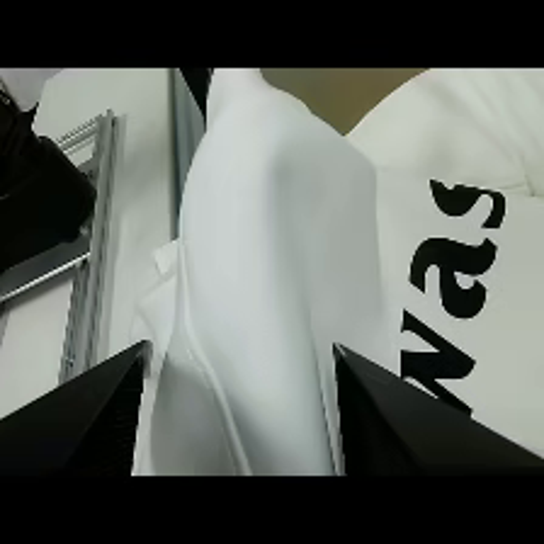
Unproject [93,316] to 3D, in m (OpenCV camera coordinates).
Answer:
(-0.130, 0.014, 0.509)

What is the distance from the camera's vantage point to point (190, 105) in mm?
685

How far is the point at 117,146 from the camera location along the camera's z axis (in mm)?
719

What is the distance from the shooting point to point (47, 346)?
1.703 feet

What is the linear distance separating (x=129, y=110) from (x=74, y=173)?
222mm

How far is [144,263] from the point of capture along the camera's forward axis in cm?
52.2

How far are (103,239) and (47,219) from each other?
0.196 feet

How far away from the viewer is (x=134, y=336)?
452 mm

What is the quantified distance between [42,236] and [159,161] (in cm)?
15.6

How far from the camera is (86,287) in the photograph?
54.1 cm

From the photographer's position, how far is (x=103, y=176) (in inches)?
26.07

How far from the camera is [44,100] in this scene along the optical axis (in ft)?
3.35

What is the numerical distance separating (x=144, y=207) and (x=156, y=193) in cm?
2.1

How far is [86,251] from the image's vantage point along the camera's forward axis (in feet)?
1.86

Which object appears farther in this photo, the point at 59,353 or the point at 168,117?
the point at 168,117

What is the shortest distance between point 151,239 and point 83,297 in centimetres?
8.6

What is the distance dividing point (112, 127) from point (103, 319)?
36.8 centimetres

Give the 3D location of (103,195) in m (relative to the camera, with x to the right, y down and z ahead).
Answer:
(-0.151, -0.121, 0.635)

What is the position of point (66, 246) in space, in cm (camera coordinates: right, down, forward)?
(-17.8, -5.8, 58.6)
